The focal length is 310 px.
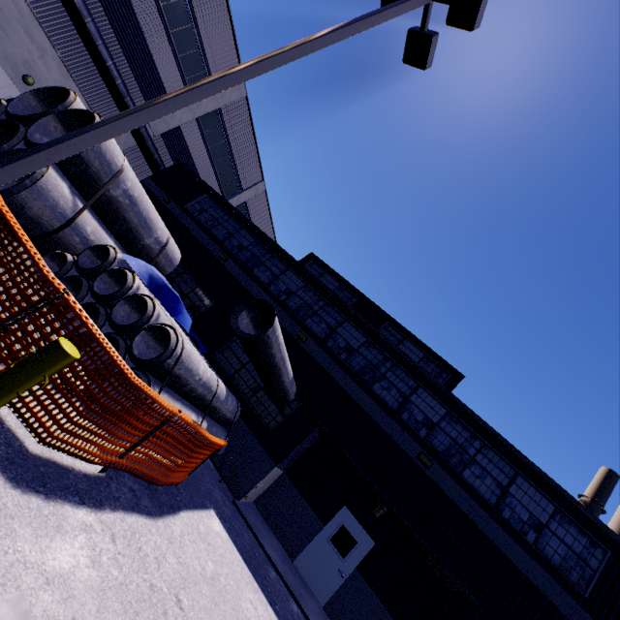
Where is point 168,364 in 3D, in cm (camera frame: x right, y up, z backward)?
(-294, -113, -642)

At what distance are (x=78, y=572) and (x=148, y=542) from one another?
1.47m

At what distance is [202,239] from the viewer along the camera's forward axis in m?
16.1

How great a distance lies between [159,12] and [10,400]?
2316cm

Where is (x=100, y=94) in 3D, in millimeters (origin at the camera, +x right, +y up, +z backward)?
(-11787, 12114, -17422)

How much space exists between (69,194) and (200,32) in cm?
1721

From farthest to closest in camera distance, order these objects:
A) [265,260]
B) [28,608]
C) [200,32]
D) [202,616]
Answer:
[200,32]
[265,260]
[202,616]
[28,608]

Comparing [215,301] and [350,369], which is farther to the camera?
[215,301]

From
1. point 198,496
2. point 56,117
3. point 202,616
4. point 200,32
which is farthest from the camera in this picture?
point 200,32

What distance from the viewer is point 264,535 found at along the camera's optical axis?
9.77 meters

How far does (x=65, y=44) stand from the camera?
1536cm

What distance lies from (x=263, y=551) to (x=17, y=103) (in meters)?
15.4

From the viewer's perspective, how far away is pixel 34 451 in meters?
3.53

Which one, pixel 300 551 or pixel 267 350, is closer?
pixel 267 350

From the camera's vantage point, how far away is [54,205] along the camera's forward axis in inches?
310

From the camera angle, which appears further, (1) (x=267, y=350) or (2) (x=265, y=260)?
(2) (x=265, y=260)

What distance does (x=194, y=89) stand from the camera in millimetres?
4547

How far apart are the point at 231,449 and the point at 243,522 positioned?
231 cm

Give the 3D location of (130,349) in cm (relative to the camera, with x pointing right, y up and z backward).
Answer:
(-377, -82, -651)

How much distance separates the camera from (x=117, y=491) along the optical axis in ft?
14.6

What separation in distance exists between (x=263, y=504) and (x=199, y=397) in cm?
600

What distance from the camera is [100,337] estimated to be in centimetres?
385

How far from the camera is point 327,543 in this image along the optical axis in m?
10.8
